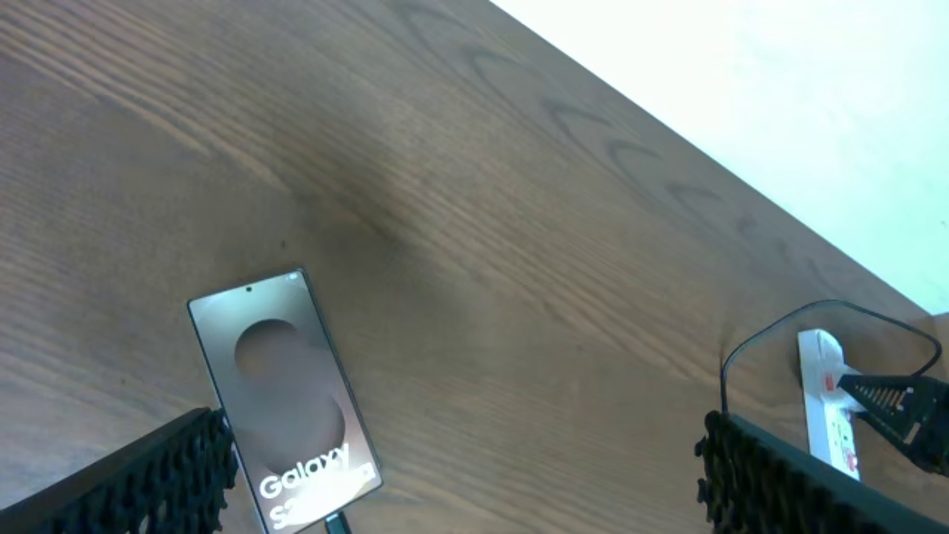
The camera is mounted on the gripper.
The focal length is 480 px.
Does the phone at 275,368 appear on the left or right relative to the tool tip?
left
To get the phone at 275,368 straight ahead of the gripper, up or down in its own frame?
down
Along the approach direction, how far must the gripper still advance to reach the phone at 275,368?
18.5 centimeters
